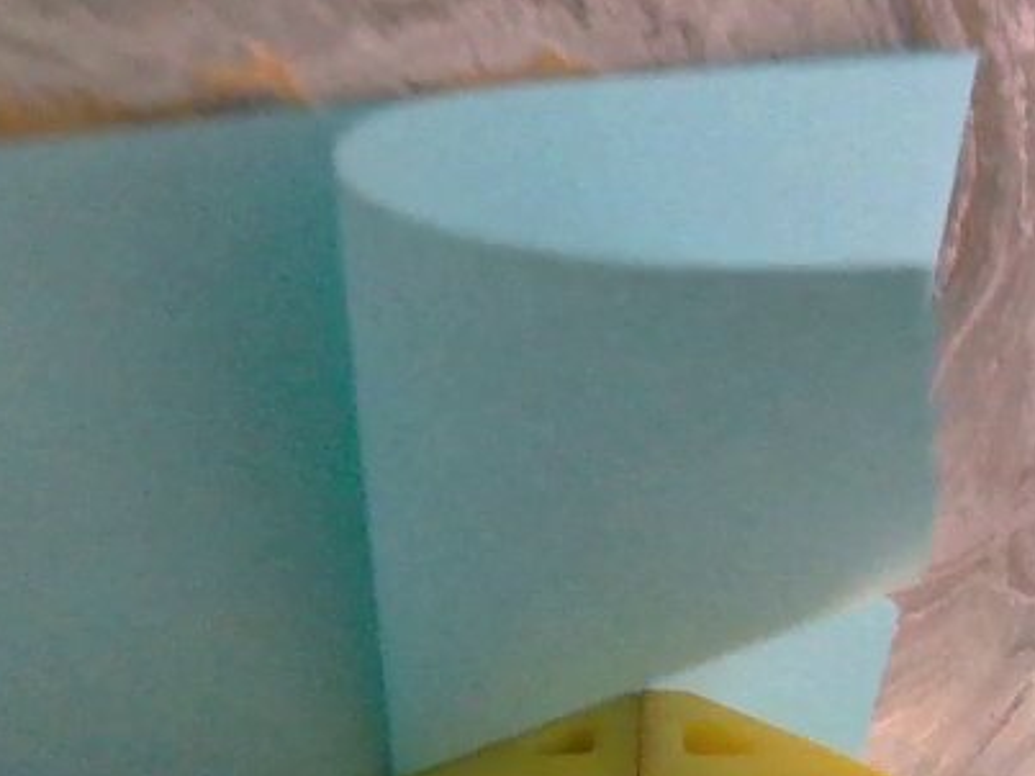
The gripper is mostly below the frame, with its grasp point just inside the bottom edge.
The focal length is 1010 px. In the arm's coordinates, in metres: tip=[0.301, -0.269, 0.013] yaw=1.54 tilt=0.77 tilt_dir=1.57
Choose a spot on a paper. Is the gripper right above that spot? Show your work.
Paper: at (86, 651)
Where the gripper would land: (618, 739)
Error right in the image ≈ -0.040 m
Error up in the image ≈ 0.035 m
Image right, in the arm's axes = (cos(yaw), sin(yaw)) = (cos(1.54), sin(1.54)) = (0.031, 1.000)
Image up, in the arm's axes = (-sin(yaw), cos(yaw)) = (-1.000, 0.031)
Move = error right × image right + error up × image up = -0.040 × (0.031, 1.000) + 0.035 × (-1.000, 0.031) = (-0.036, -0.039) m
Goal = tip + move = (0.301, -0.269) + (-0.036, -0.039) = (0.265, -0.308) m
Length of the move = √((-0.036)² + (-0.039)²) = 0.053 m
Lined up (within 0.02 m)? 0.053 ≥ 0.02, so no
